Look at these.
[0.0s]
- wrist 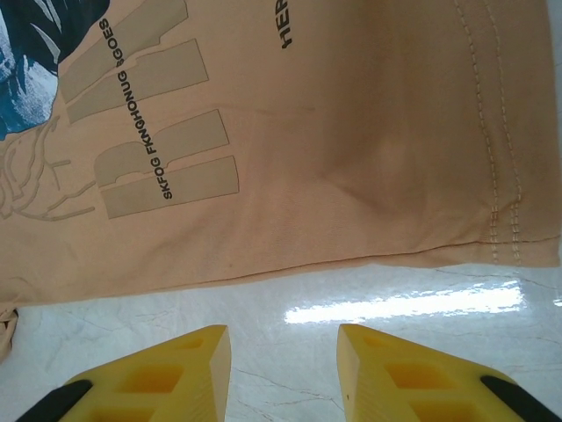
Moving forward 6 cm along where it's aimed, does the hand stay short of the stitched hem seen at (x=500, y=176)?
nope

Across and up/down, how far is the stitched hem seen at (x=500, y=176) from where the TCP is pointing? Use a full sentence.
The gripper is lined up with the stitched hem seen at (x=500, y=176) once it moves 7.2 cm right and 3.4 cm up.

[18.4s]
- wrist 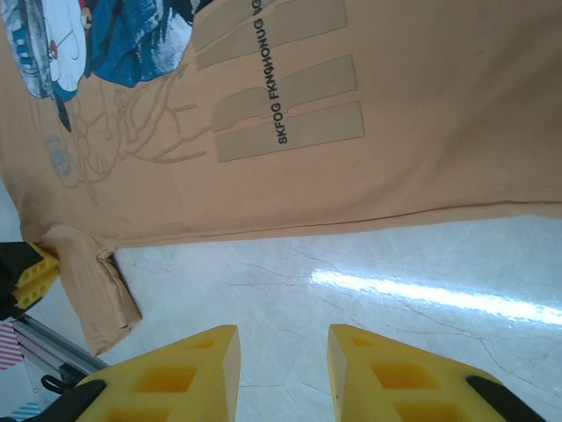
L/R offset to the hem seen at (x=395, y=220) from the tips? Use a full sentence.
The left/right gap between the gripper fingers and the hem seen at (x=395, y=220) measures 5.5 cm right.

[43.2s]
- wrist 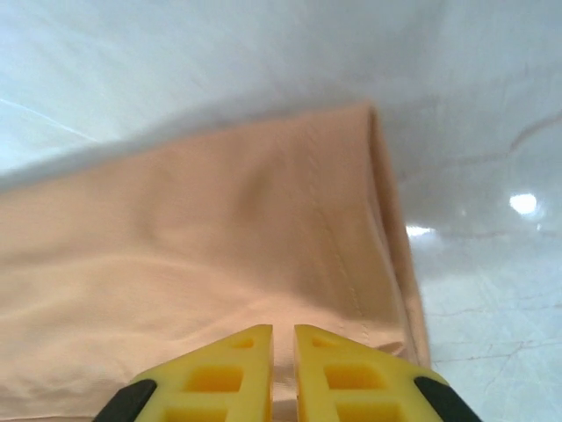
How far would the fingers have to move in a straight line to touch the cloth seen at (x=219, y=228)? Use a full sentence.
The separation between the fingertips and the cloth seen at (x=219, y=228) measures 3.6 cm.

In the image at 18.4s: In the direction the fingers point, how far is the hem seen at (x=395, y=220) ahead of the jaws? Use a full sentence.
The remaining forward travel before the fingers are even with the hem seen at (x=395, y=220) is 7.9 cm.

